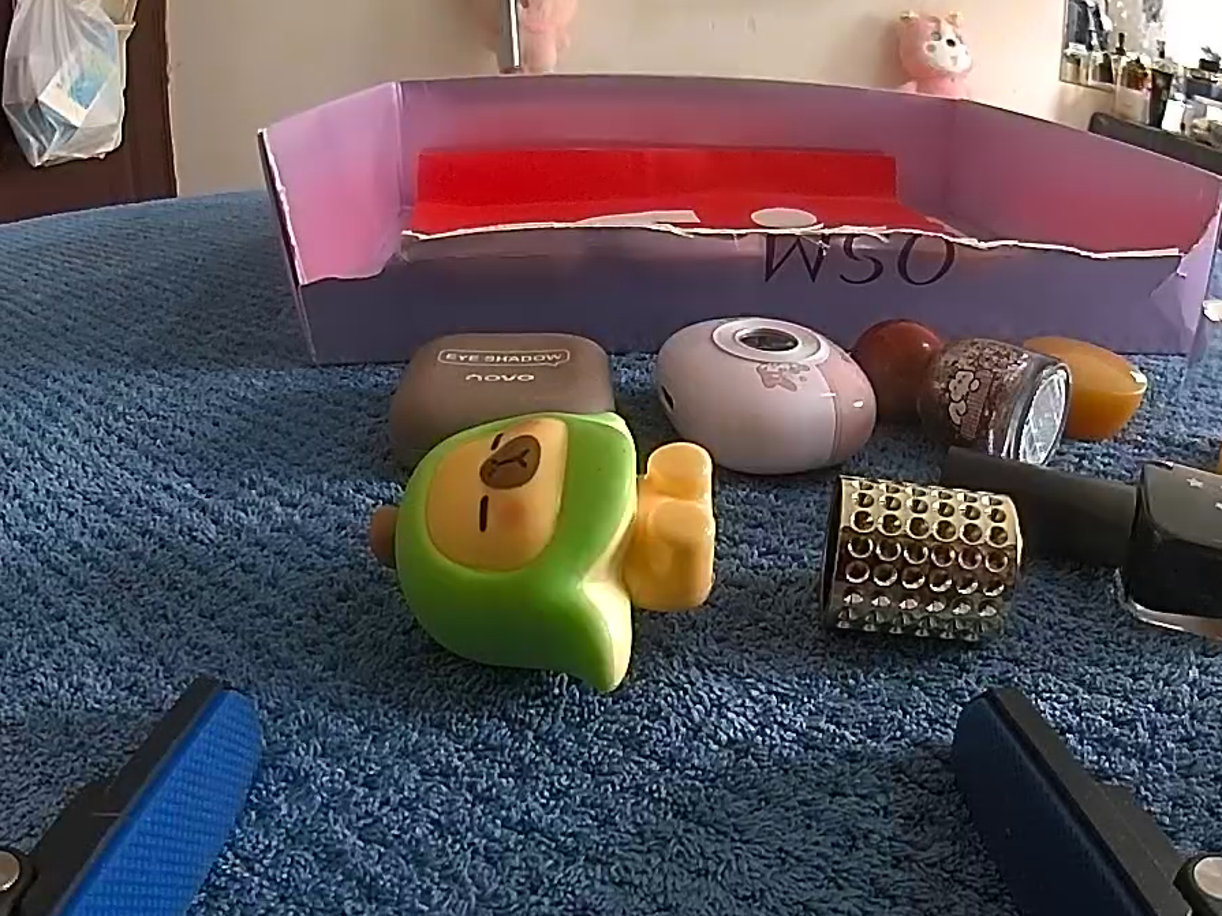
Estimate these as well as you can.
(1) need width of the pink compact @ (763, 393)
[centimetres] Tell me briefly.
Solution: The pink compact @ (763, 393) is approximately 4.7 cm in width.
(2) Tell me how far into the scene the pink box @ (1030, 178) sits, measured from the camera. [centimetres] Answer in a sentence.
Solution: The pink box @ (1030, 178) appears at a camera distance of 35.6 cm.
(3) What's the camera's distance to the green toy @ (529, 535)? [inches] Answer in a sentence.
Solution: From the lens, the green toy @ (529, 535) is about 4.4 in away.
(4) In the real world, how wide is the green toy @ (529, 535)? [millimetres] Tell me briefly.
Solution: Edge to edge, the green toy @ (529, 535) spans 46 mm.
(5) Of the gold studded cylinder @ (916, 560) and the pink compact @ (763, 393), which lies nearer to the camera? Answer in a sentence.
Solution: When the gold studded cylinder @ (916, 560) and the pink compact @ (763, 393) are compared by distance to the camera, the closer is the gold studded cylinder.
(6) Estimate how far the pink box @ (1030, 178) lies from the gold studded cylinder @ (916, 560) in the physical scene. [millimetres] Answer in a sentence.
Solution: Taking depth into account, the gold studded cylinder @ (916, 560) and the pink box @ (1030, 178) are 319 mm apart.
